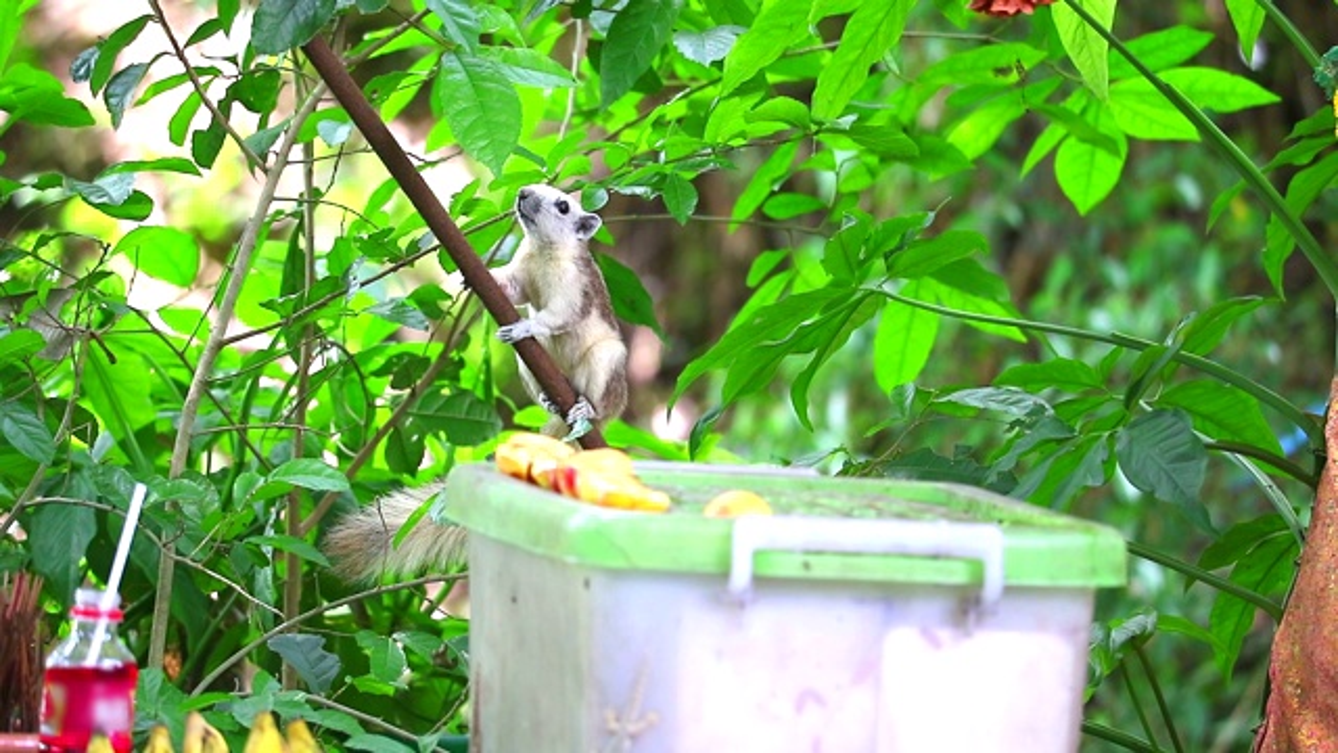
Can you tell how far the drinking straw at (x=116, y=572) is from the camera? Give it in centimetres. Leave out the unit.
189.3

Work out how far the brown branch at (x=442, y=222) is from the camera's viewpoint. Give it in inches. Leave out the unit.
88.4

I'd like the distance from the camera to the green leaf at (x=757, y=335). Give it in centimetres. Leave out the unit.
231.6

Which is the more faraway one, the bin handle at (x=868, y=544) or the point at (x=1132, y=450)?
point at (x=1132, y=450)

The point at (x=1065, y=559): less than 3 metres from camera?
Yep.

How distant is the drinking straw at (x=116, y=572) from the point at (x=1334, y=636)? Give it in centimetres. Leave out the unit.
85.6

